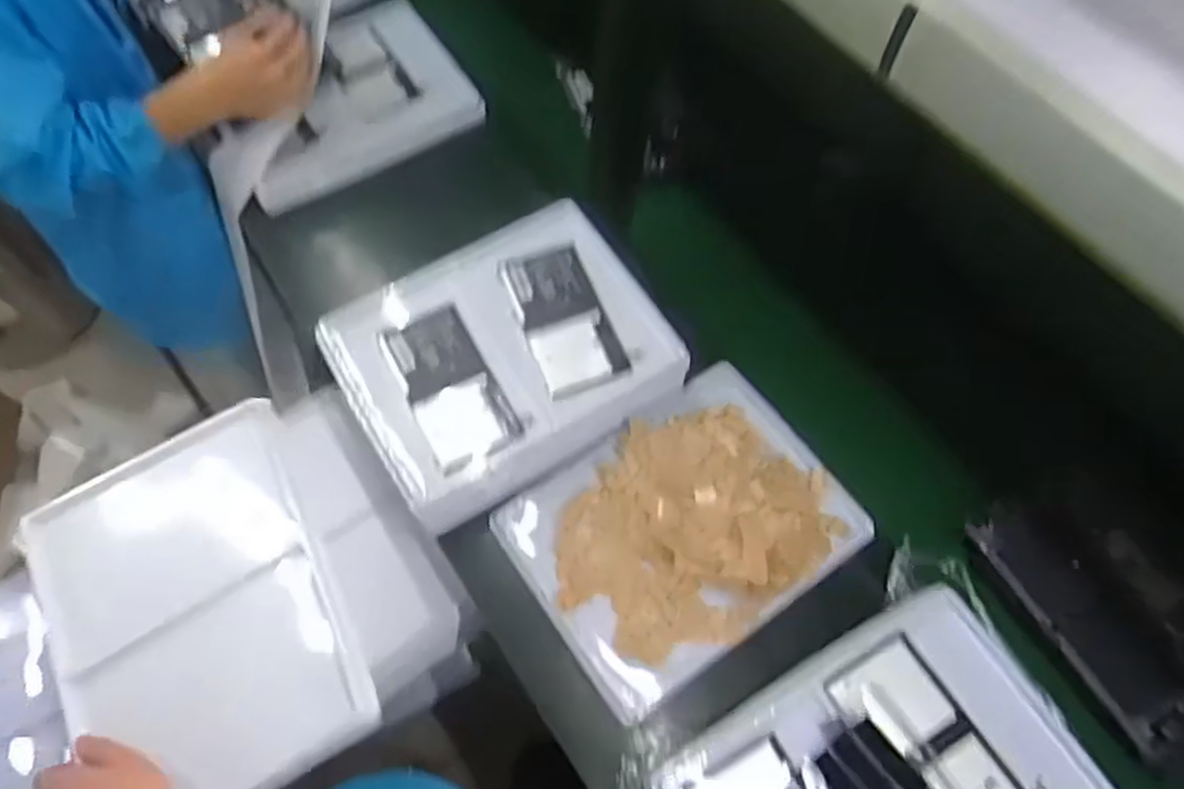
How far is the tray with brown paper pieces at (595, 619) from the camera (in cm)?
78.6
